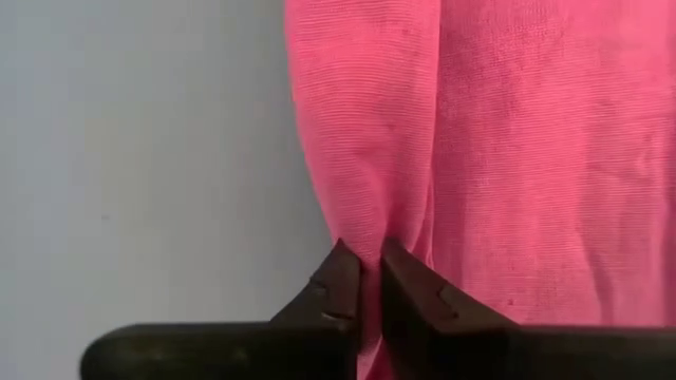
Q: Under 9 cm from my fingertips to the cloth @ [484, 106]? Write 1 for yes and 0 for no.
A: 1
